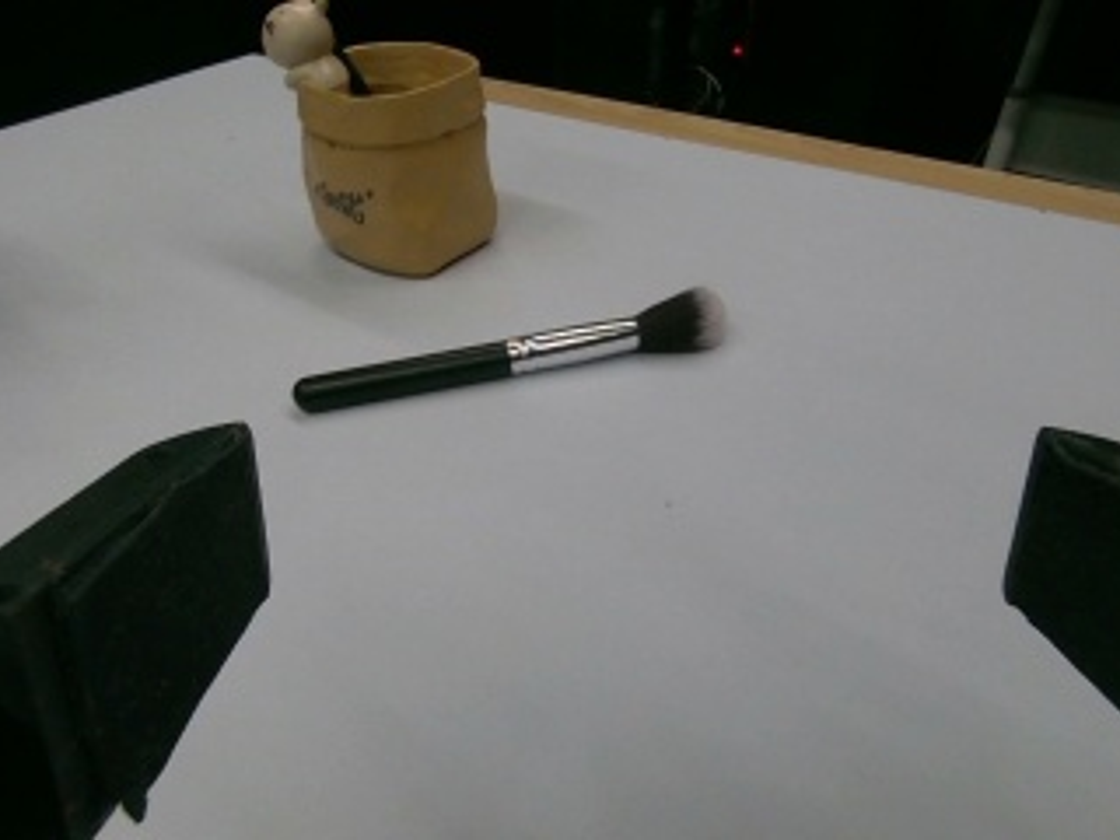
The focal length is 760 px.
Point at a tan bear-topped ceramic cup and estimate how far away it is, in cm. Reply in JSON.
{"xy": [400, 183], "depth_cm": 30.0}
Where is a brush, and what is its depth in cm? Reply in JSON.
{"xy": [684, 323], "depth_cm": 26.4}
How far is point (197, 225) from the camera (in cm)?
38.0
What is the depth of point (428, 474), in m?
0.233
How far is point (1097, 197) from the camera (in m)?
0.400
